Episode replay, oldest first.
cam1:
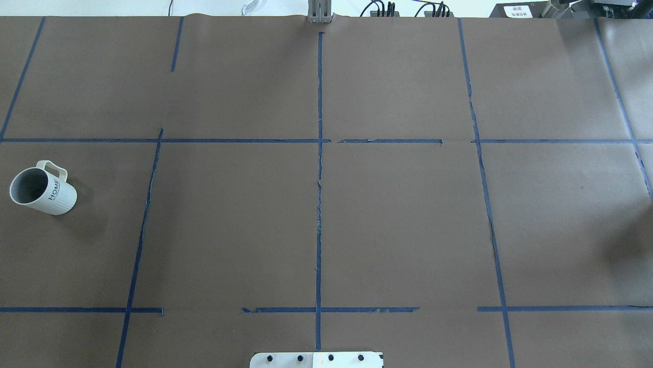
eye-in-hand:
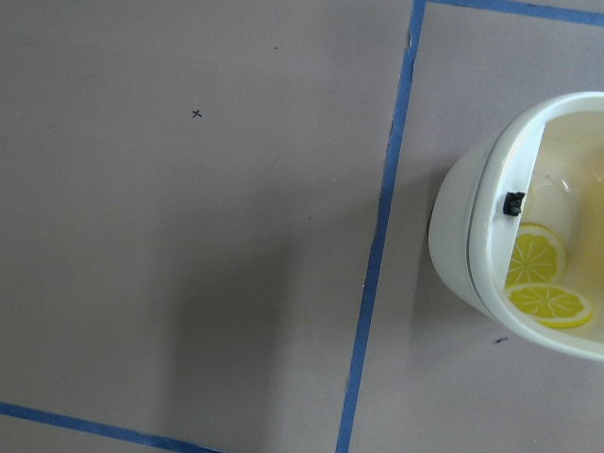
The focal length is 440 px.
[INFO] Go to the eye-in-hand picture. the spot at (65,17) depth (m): 0.38
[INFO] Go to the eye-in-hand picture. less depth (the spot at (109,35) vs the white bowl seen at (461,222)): white bowl seen at (461,222)
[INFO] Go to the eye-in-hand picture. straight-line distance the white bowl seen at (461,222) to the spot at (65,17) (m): 0.37
